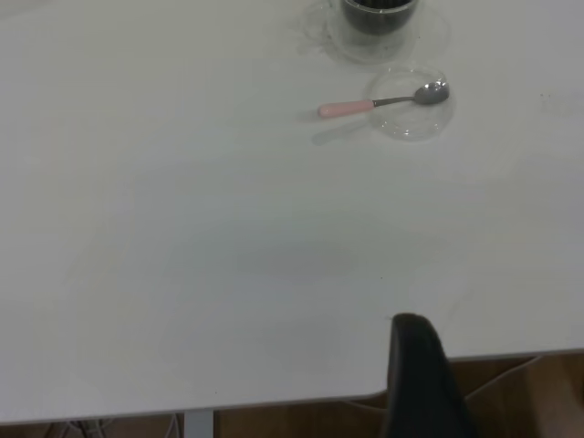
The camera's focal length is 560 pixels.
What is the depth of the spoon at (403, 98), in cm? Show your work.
Physical size ~ 13.4 cm
Opposite edges: (321, 116), (449, 89)
Apparent size = sqrt((449 - 321)**2 + (116 - 89)**2) = 131 px
Depth = focal length * physical size / apparent size = 560 * 13.4 / 131 = 57.3 cm
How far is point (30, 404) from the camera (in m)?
0.450
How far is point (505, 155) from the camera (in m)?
0.542
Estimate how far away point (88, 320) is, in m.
0.478
